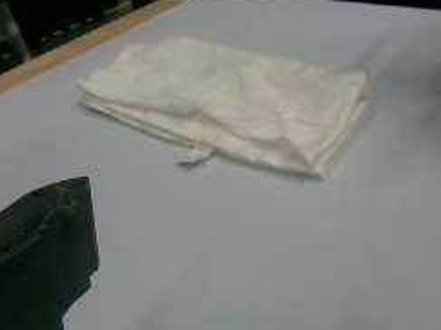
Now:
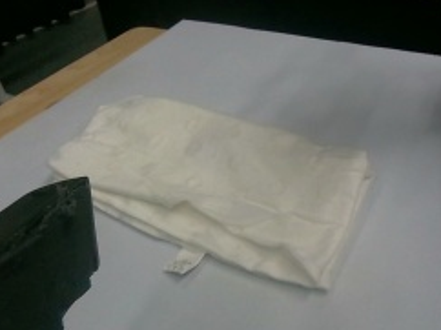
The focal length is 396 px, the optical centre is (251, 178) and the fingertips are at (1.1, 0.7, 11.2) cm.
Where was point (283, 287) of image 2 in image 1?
[282, 175]
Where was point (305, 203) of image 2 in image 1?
[306, 112]
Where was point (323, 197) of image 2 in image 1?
[322, 107]
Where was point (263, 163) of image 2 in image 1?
[270, 83]
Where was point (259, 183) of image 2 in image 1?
[266, 98]
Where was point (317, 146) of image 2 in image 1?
[320, 70]
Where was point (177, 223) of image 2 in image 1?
[190, 128]
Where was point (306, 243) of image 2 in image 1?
[304, 139]
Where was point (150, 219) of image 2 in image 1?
[166, 125]
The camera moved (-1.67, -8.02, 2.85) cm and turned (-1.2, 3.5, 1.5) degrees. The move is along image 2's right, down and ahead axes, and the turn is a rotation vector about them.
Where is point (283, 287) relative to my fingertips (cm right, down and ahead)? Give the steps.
Match in image 1: (282, 175)
Lens distortion: small
Without the rotation = (282, 175) rotated by (1.2, -3.5, -1.5) degrees = (258, 166)
Disparity in y = 166 - 287 = -121 px
Pixels from centre = 166 - 178 = -12 px
Depth = (focal length * move down - pixels from centre * move ahead) / disparity = (396 * (-8.02) - (-12) * 2.85) / (-121) = (-3175.92 - (-34.2)) / (-121) = -3141.72 / (-121) = 26.0 cm
Right of the camera = (x - centre x) * depth / focal length = (283 - 251) * 26.0 / 396 = 2.1 cm
Down from the camera = (y - centre y) * depth / focal length = (287 - 178) * 26.0 / 396 = 7.2 cm
From the fingertips = (right, down, depth) - fingertips = (2.1, 7.2, 26.0) - (1.1, 0.7, 11.2) = (1.0, 6.5, 14.8) cm
Would closing now pinch that exact spot? no
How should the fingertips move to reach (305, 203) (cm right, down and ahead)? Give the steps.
Match in image 1: (306, 112)
Lens distortion: small
Without the rotation = (306, 112) rotated by (1.2, -3.5, -1.5) degrees = (280, 103)
Disparity in y = 103 - 203 = -100 px
Pixels from centre = 103 - 178 = -75 px
Depth = (focal length * move down - pixels from centre * move ahead) / disparity = (396 * (-8.02) - (-75) * 2.85) / (-100) = (-3175.92 - (-213.75)) / (-100) = -2962.17 / (-100) = 29.6 cm
Right of the camera = (x - centre x) * depth / focal length = (305 - 251) * 29.6 / 396 = 4.0 cm
Down from the camera = (y - centre y) * depth / focal length = (203 - 178) * 29.6 / 396 = 1.9 cm
From the fingertips = (right, down, depth) - fingertips = (4.0, 1.9, 29.6) - (1.1, 0.7, 11.2) = (2.9, 1.2, 18.4) cm
Would closing now pinch that exact spot? no
